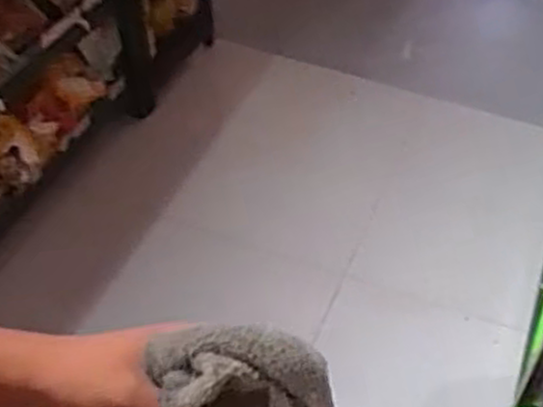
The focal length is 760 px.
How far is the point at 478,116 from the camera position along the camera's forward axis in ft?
8.369

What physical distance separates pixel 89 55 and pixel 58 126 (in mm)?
382

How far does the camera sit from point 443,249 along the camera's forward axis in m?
2.103

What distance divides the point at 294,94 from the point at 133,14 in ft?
1.883

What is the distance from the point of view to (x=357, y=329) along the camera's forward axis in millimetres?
1883

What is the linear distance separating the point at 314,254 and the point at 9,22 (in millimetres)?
992

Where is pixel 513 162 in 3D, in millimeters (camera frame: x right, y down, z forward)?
(756, -129, 2312)

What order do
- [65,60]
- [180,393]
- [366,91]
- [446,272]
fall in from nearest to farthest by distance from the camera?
[180,393], [446,272], [65,60], [366,91]

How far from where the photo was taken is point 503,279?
1.986 meters

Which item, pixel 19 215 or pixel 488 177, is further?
pixel 488 177

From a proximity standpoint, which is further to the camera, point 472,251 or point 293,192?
point 293,192

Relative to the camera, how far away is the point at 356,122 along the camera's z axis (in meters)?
2.520

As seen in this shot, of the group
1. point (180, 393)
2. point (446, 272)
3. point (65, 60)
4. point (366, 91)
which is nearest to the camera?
point (180, 393)

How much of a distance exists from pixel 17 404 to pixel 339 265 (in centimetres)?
162.3

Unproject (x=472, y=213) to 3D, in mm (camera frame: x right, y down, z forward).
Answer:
(592, 30, 2194)

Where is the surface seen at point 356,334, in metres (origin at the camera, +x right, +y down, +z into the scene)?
(0.211, 0.325, 1.867)

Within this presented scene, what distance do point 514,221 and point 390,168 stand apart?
17.10 inches

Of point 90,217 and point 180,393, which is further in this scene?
point 90,217

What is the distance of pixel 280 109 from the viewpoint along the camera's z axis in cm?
253.6

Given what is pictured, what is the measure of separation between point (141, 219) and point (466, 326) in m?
1.037

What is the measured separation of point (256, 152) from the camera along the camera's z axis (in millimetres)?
2422

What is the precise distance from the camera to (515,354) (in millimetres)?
1837

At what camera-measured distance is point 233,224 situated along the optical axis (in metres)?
2.229
